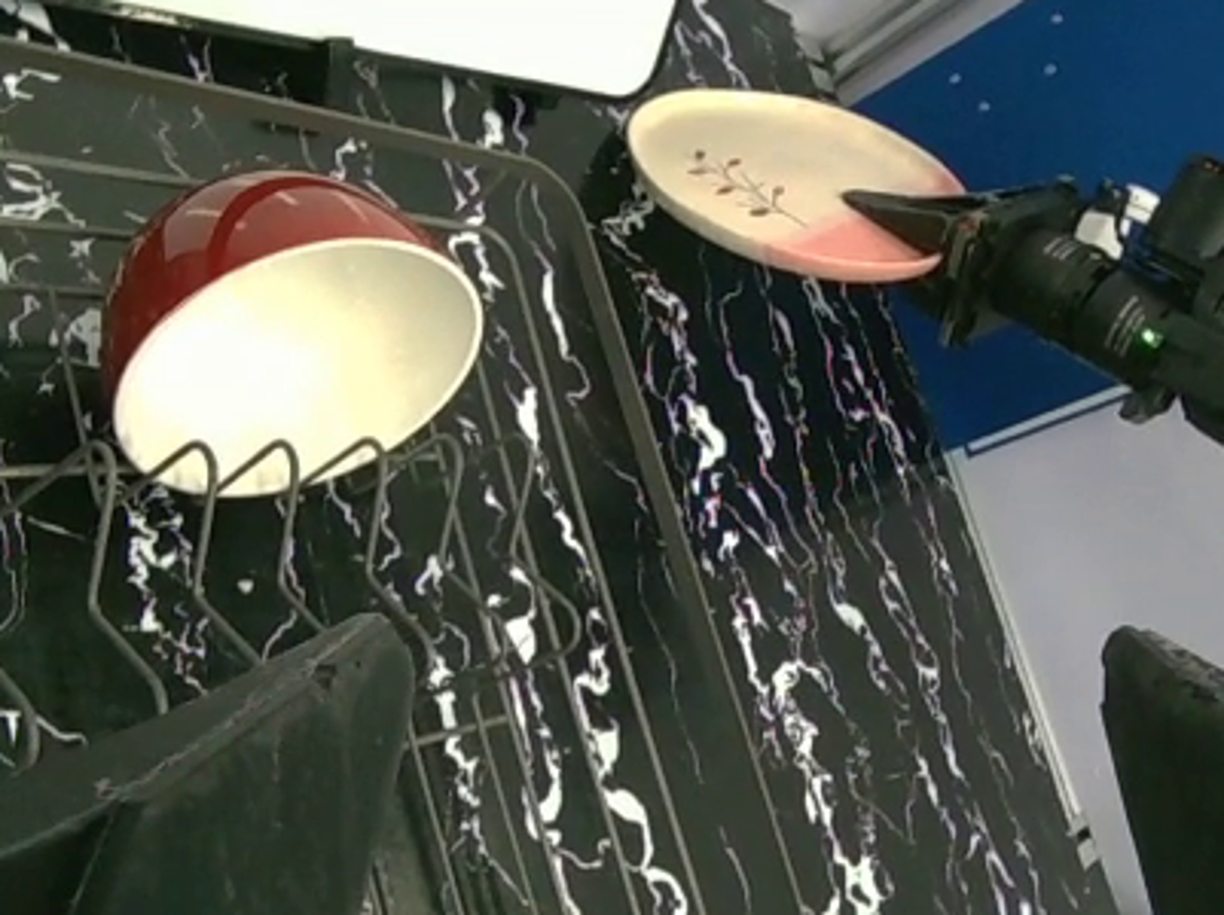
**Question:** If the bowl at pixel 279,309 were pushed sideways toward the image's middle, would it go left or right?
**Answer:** right

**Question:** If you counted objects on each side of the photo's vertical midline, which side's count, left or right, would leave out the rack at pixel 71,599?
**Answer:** right

